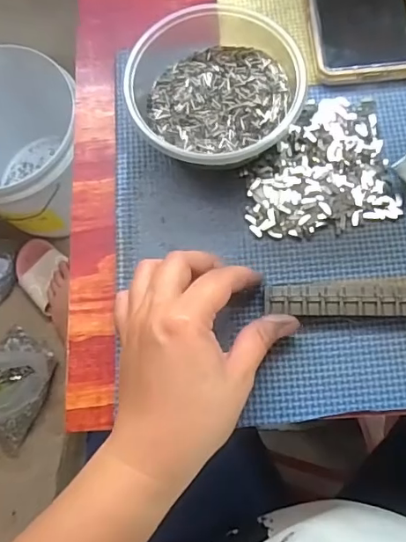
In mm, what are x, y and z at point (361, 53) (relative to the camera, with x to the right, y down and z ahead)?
(115, -157, 365)

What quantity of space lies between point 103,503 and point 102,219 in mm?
193

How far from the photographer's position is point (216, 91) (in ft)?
1.14

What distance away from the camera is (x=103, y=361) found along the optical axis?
336mm

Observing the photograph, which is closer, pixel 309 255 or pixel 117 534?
pixel 117 534

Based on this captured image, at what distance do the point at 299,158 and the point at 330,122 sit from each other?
0.04 m

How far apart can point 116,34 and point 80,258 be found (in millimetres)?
191

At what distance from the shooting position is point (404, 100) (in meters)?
0.36

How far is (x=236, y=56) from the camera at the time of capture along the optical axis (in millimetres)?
357

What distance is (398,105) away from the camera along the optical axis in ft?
1.19

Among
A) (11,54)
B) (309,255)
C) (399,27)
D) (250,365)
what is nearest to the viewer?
(250,365)

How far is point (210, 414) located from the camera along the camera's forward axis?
260 millimetres

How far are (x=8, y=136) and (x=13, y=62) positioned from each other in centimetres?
14.5

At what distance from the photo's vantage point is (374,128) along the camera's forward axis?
35.5cm

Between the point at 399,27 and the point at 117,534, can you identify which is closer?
the point at 117,534

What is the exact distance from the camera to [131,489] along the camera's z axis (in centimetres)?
25.1

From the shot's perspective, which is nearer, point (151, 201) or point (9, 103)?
point (151, 201)

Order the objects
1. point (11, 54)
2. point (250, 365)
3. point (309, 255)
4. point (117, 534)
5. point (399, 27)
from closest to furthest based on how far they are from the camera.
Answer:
point (117, 534) < point (250, 365) < point (309, 255) < point (399, 27) < point (11, 54)

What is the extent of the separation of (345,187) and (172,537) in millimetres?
297

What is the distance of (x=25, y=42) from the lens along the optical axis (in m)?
0.86

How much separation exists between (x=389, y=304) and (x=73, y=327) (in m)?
0.20

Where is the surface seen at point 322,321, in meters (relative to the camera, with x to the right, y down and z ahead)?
(0.076, 0.032, 0.317)

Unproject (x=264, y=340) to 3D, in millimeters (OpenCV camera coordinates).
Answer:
(36, 41, 296)
